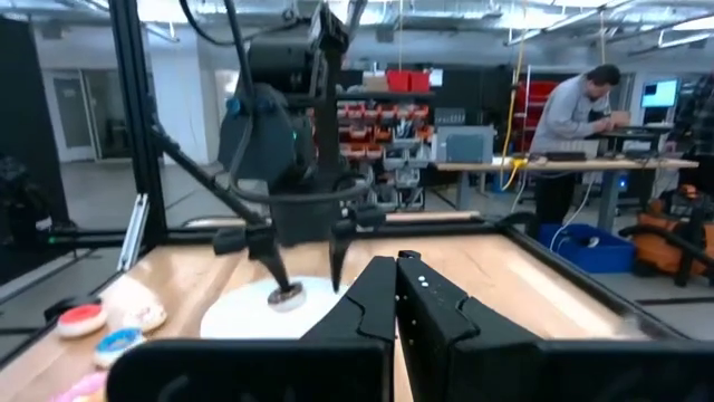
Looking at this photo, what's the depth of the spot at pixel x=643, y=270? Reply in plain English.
Depth: 238 cm.
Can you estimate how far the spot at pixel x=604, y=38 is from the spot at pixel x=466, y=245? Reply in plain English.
Looks like 533 cm.
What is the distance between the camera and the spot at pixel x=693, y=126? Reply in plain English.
Roughly 264 cm.
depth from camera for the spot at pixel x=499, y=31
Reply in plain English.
The camera is 473 cm from the spot at pixel x=499, y=31.
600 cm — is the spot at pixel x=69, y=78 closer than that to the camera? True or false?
true
